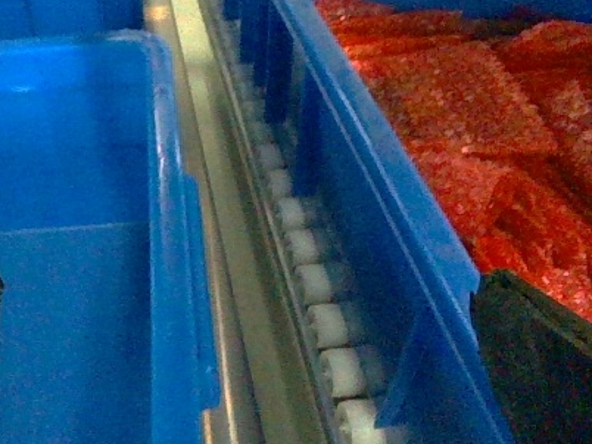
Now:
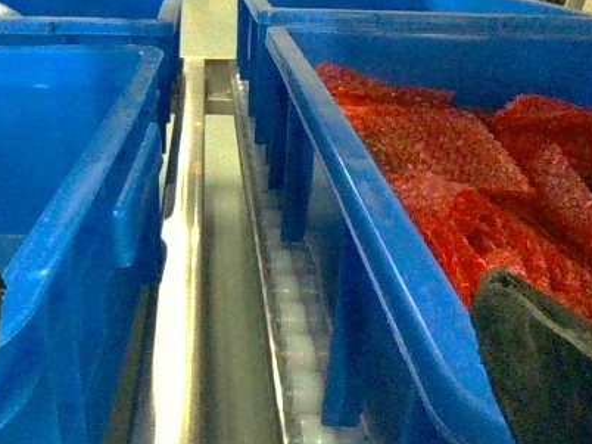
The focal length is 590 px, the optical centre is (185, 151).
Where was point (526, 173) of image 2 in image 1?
[548, 122]
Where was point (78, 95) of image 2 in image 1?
[68, 92]
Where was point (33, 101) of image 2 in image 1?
[14, 103]
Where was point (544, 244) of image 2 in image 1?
[579, 226]
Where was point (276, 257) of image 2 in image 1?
[285, 211]
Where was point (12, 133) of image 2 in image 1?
out of view
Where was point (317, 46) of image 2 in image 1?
out of view
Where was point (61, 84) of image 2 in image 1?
[45, 84]
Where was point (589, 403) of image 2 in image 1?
on the gripper
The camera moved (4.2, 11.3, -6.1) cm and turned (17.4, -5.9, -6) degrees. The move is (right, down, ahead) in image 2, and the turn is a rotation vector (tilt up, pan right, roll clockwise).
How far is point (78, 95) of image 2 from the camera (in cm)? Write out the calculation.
Same point in image 1: (68, 92)
Lens distortion: small
Without the rotation = (68, 92) rotated by (-17.4, 5.9, 6) degrees = (127, 264)
Parallax in y = 264 − 95 = 169 px
Pixels from centre = 264 − 151 = 113 px
Depth = (focal length × move down − pixels from centre × move ahead) / parallax = (590 × 11.3 − 113 × (-6.1)) / 169 = (6667 − (-689.3)) / 169 = 7356.3 / 169 = 43.5 cm
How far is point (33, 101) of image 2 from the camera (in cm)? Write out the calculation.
Same point in image 1: (14, 103)
Lens distortion: small
Without the rotation = (14, 103) rotated by (-17.4, 5.9, 6) degrees = (73, 269)
Parallax in y = 269 − 101 = 168 px
Pixels from centre = 269 − 151 = 118 px
Depth = (focal length × move down − pixels from centre × move ahead) / parallax = (590 × 11.3 − 118 × (-6.1)) / 168 = (6667 − (-719.8)) / 168 = 7386.8 / 168 = 44.0 cm
